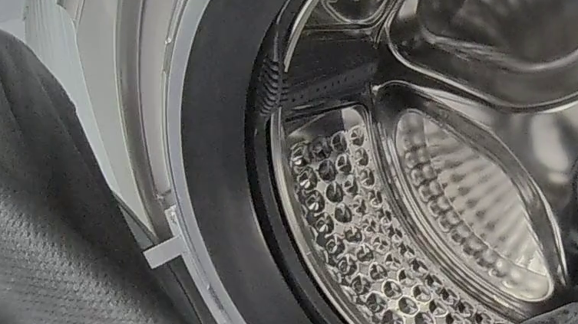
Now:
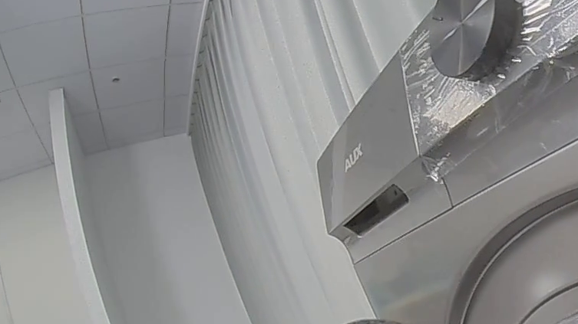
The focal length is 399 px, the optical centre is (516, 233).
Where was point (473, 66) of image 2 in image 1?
out of view
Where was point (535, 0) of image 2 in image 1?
out of view
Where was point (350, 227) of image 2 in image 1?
out of view
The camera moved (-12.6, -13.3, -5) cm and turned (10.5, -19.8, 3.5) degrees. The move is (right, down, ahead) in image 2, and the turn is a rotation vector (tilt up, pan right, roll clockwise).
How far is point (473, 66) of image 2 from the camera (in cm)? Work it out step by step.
In image 1: out of view, so can't triangulate
Estimated depth ≈ 18.9 cm
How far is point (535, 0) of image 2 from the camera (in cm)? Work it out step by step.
In image 1: out of view, so can't triangulate
Estimated depth ≈ 17.2 cm
